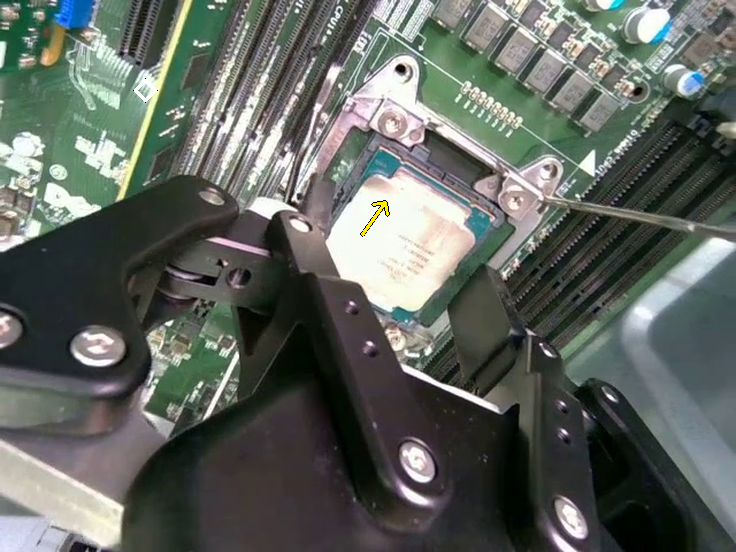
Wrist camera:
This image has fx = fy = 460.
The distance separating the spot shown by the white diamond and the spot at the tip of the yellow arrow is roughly eight centimetres.
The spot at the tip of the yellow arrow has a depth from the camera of fifteen centimetres.
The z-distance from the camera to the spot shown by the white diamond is fourteen centimetres.
